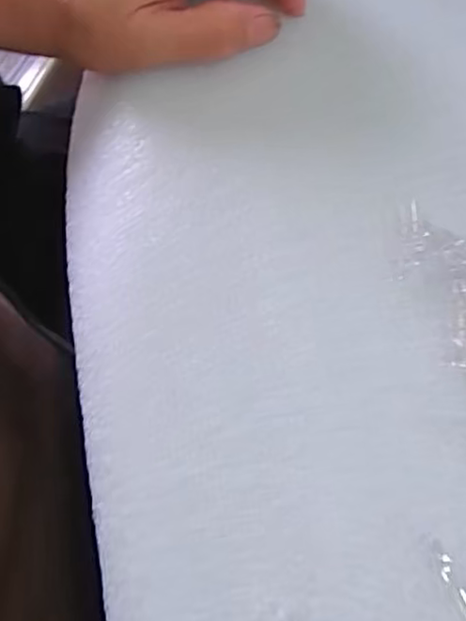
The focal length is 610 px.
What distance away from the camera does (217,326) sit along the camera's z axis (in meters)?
0.223

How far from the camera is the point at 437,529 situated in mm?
199

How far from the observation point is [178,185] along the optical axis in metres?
0.238

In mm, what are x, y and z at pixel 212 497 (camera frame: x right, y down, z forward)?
(-5, 53, 209)

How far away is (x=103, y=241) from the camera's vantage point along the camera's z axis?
239 millimetres

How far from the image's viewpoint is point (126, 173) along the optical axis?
24.5cm

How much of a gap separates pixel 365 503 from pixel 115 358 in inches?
3.66

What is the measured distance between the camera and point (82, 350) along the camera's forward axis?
22.6 cm

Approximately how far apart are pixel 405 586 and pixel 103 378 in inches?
4.38

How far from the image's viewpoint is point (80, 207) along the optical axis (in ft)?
0.817

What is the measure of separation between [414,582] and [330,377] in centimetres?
6.1

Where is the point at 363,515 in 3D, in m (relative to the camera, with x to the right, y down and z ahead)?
(0.041, 0.058, 0.204)

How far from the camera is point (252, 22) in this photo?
0.239 m

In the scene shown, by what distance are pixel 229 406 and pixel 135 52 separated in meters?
0.146

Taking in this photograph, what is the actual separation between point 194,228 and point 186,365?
50 millimetres

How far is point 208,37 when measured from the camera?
0.238 meters

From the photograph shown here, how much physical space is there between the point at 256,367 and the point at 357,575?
6.6cm

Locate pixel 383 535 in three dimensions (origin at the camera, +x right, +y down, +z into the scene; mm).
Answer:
(46, 63, 201)
